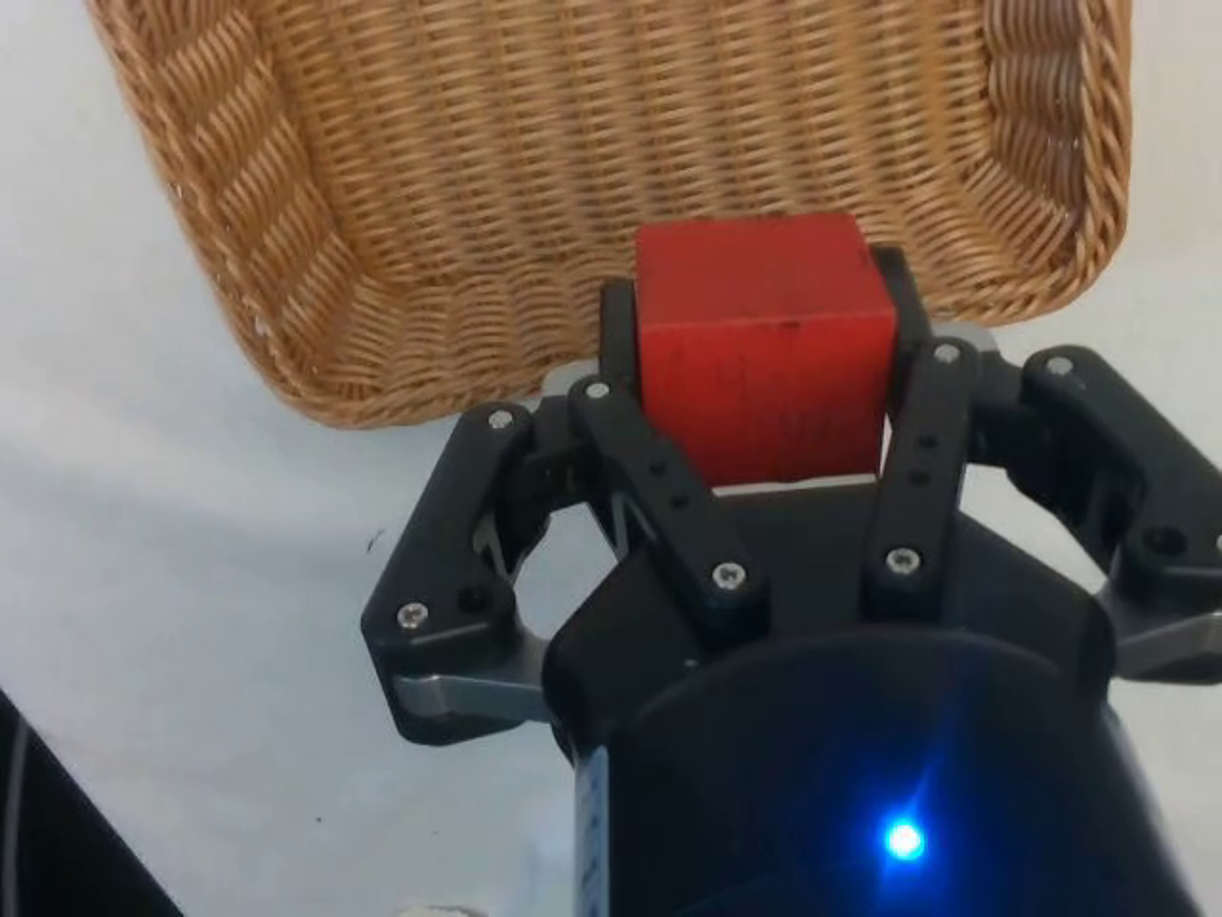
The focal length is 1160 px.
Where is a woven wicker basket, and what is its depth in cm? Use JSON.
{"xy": [413, 182], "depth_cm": 42.9}
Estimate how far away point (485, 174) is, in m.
0.426
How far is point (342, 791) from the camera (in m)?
0.647
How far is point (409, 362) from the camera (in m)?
0.432
